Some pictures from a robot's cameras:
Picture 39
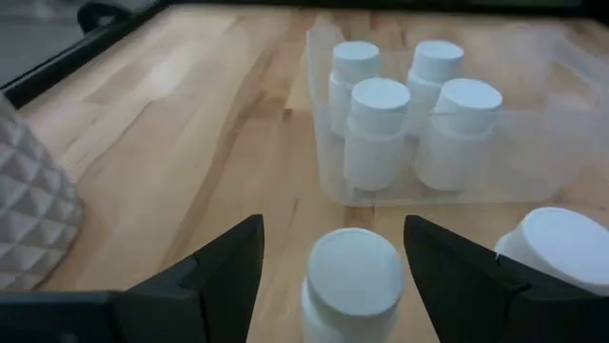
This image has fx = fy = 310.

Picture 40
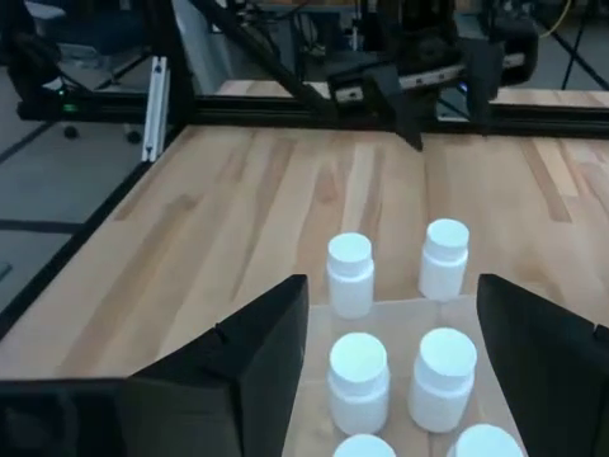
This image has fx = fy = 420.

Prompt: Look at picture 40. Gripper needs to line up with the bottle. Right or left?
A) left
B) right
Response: B)

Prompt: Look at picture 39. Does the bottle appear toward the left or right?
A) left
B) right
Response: B)

